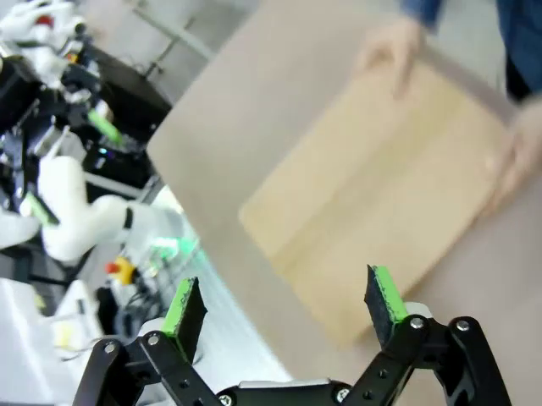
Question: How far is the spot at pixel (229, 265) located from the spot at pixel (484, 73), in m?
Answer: It comes to 1.449 m.

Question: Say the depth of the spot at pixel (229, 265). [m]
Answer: 0.587 m, roughly.

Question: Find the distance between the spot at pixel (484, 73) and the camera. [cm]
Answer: The depth is 112.7 cm.

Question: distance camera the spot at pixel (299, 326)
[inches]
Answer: That's 19.5 in.

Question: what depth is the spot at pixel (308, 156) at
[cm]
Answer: 43.1 cm from the camera.

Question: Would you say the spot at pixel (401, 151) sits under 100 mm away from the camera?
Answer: No

